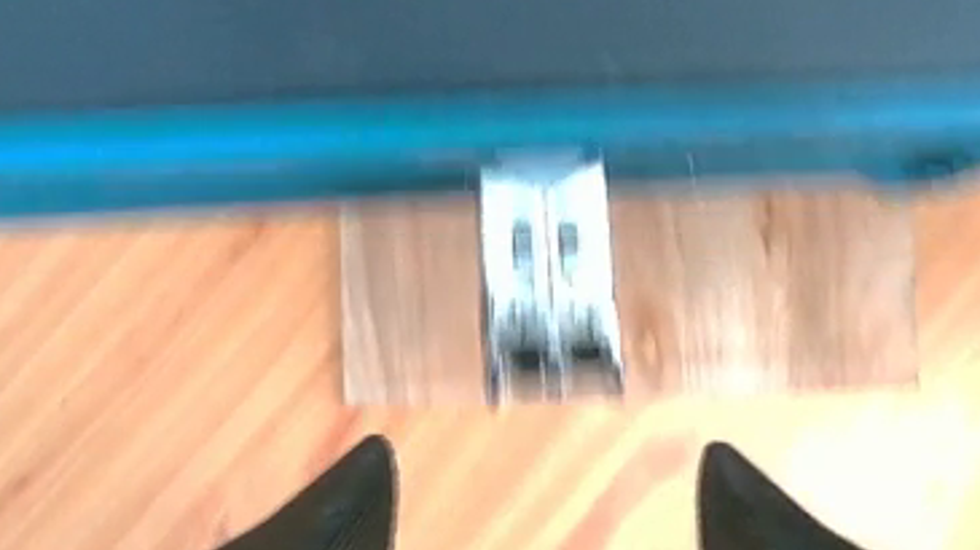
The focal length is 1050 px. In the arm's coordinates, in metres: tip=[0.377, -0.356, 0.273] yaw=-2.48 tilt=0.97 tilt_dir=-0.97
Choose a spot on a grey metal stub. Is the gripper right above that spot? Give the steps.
Grey metal stub: pixel (549, 307)
Where the gripper would land: (488, 447)
Error right in the picture ≈ -0.004 m
Error up in the picture ≈ 0.018 m
Picture right, in the arm's axes = (cos(yaw), sin(yaw)) = (cos(-2.48), sin(-2.48)) = (-0.789, -0.614)
Picture up, in the arm's axes = (-sin(yaw), cos(yaw)) = (0.614, -0.789)
Move = error right × picture right + error up × picture up = -0.004 × (-0.789, -0.614) + 0.018 × (0.614, -0.789) = (0.014, -0.012) m
New position = tip + move = (0.377, -0.356) + (0.014, -0.012) = (0.391, -0.368) m
Length of the move = √(0.014² + (-0.012)²) = 0.018 m
Lined up (within 0.02 m)? 0.018 < 0.02, so yes
